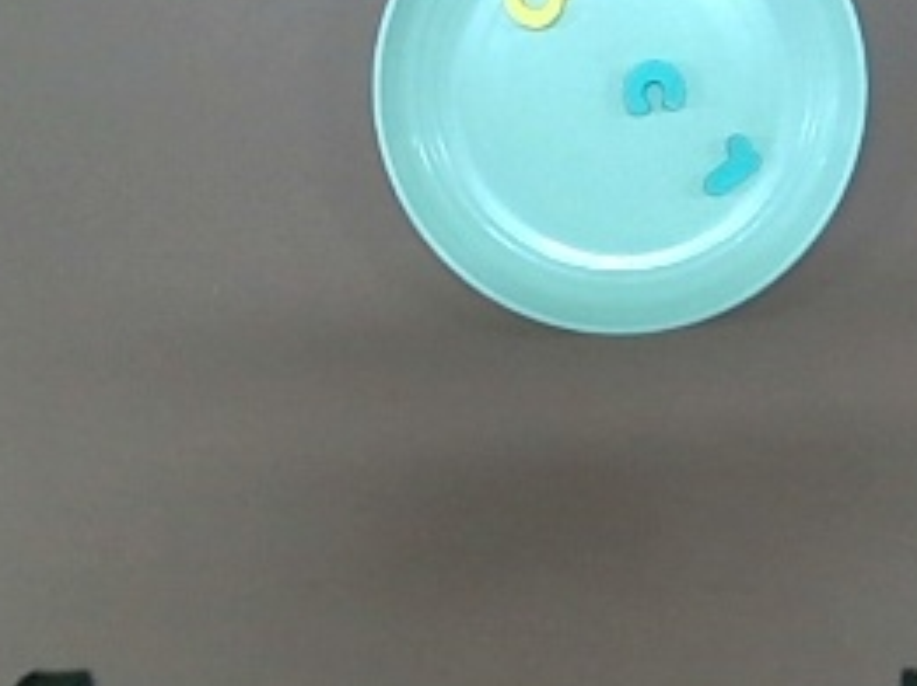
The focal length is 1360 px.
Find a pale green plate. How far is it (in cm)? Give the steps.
Pixel: (477, 211)
Opposite edges: (372, 89), (869, 89)
Size in the image = 869 - 372 = 497 px
Actual size ≈ 19.8 cm
Depth = focal length × actual size / size in the image = 1360 × 19.8 / 497 = 54.2 cm
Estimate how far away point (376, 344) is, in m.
0.58
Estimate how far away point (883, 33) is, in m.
0.56
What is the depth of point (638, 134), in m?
0.56
